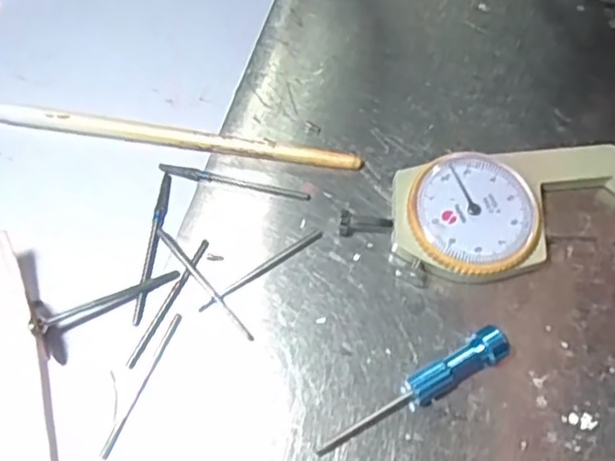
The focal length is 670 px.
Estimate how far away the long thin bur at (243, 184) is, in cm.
21.4
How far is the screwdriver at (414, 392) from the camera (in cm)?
18.3
